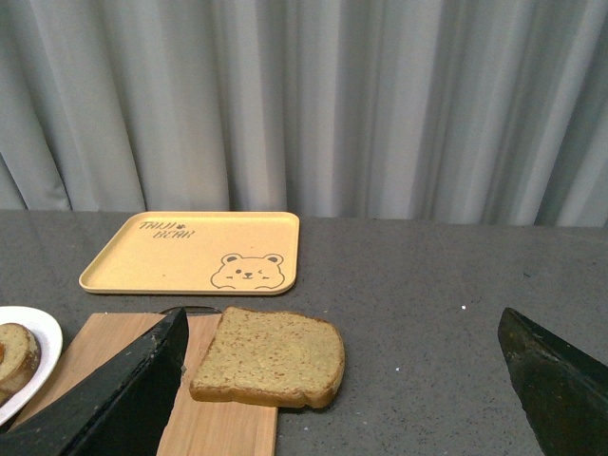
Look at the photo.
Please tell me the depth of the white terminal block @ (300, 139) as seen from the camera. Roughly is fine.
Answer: not in the image
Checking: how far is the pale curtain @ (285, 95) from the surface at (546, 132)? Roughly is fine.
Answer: 17 inches
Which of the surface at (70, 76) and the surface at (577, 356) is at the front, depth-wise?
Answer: the surface at (577, 356)
